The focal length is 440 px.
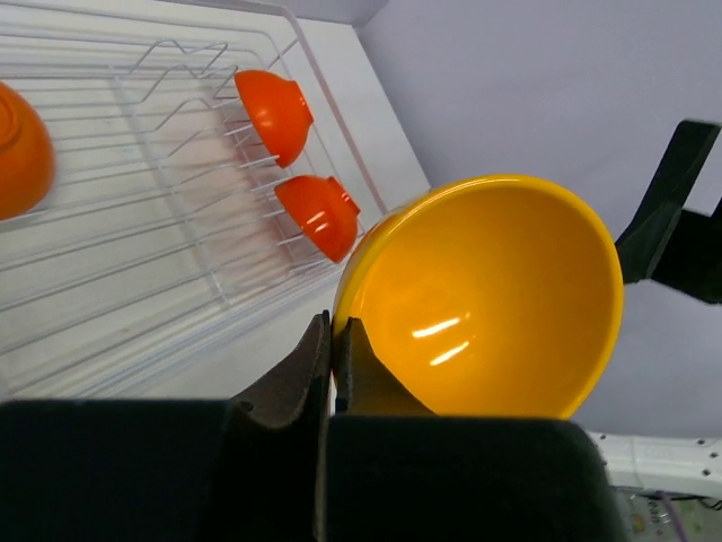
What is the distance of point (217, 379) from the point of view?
43.6cm

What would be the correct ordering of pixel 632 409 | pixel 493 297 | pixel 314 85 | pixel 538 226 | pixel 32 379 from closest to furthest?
1. pixel 538 226
2. pixel 493 297
3. pixel 32 379
4. pixel 314 85
5. pixel 632 409

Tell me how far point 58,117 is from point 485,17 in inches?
25.26

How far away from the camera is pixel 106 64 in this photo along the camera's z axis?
0.448 m

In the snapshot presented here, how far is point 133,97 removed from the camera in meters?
0.459

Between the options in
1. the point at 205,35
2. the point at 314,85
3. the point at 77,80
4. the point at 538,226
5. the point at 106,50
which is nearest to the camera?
the point at 538,226

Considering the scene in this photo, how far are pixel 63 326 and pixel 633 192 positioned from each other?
76.7 centimetres

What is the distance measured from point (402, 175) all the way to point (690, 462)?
56.4 centimetres

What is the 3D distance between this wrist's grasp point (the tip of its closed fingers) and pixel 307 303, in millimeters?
400

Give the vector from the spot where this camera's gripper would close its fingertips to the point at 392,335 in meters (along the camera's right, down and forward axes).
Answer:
(0.020, 0.010, 0.048)

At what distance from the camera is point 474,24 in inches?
28.78

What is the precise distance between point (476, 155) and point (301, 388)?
79.4cm

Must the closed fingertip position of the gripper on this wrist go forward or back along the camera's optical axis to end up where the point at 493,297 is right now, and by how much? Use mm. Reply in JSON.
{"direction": "forward", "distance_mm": 50}

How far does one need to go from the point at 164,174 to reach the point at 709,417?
917mm

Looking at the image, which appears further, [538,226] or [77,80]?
[77,80]

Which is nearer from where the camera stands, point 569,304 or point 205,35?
point 569,304

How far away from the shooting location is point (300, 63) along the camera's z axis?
26.44 inches

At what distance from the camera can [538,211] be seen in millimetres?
162

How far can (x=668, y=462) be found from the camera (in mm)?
497

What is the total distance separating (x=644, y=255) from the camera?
271mm

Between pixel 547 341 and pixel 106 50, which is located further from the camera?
pixel 106 50

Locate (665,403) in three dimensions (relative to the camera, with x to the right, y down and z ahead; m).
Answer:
(0.544, 0.231, 0.777)

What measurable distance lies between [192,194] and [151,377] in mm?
196

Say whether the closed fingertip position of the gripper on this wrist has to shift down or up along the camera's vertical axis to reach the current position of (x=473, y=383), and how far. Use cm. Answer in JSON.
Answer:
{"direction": "down", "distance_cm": 3.1}

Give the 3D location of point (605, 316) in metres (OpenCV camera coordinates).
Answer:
(0.096, 0.017, 0.170)

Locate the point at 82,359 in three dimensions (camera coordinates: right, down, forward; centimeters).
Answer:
(-22.7, 7.0, 35.9)

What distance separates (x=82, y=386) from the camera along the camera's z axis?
0.354 metres
